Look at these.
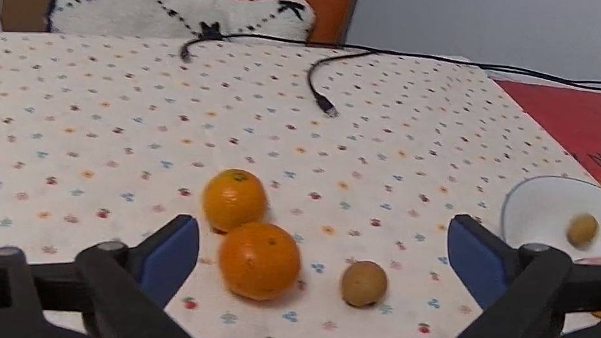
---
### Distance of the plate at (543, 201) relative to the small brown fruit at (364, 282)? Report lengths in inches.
I get 7.0 in.

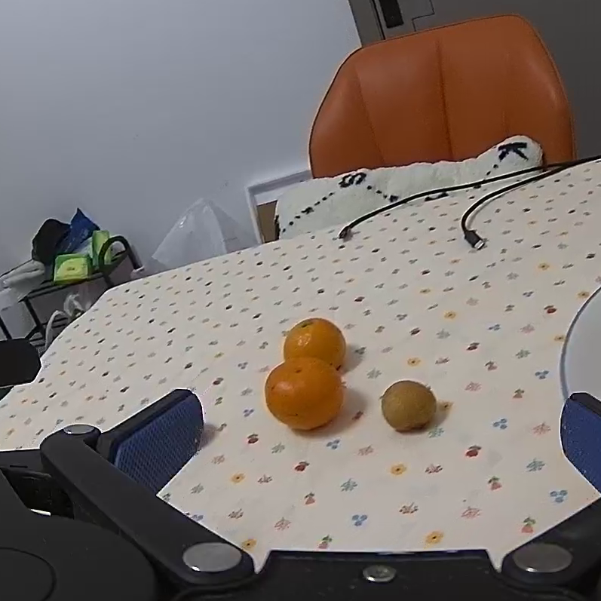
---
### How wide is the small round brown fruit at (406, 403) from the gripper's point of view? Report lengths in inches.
Best guess: 1.1 in.

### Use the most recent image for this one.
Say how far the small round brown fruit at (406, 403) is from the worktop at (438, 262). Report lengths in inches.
Around 7.7 in.

